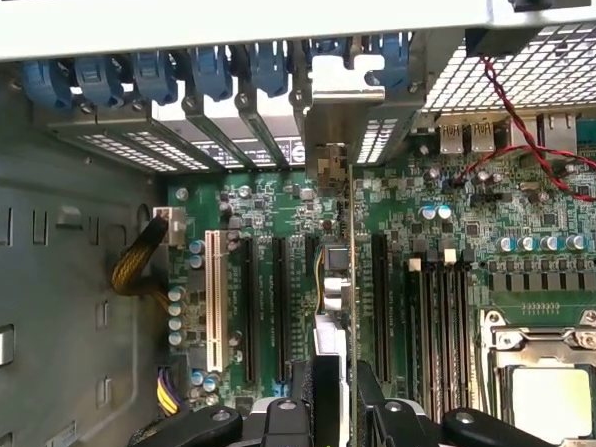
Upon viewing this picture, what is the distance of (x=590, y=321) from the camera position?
23.1 cm

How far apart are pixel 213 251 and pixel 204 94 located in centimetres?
12.2

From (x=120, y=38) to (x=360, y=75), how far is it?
7.2 cm

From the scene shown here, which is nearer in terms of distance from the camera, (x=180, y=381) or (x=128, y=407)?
(x=128, y=407)

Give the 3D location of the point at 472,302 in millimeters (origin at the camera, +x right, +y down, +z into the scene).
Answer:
(107, 48, 239)

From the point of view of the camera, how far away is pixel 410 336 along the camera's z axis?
239mm

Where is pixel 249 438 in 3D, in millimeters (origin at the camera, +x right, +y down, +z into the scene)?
(-12, 54, 99)

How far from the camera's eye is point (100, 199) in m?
0.20

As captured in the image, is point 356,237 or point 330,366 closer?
point 330,366

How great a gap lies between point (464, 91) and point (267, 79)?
0.337 ft

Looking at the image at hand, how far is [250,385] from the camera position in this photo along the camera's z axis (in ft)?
0.81

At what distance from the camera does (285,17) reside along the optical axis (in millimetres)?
102

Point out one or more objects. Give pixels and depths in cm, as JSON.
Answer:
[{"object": "motherboard", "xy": [541, 231], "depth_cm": 23.7}]

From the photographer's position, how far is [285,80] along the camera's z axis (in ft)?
0.45

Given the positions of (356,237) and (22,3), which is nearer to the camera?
(22,3)

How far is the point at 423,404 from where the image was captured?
0.23m

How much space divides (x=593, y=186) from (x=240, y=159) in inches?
8.40

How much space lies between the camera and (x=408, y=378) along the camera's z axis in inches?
9.38
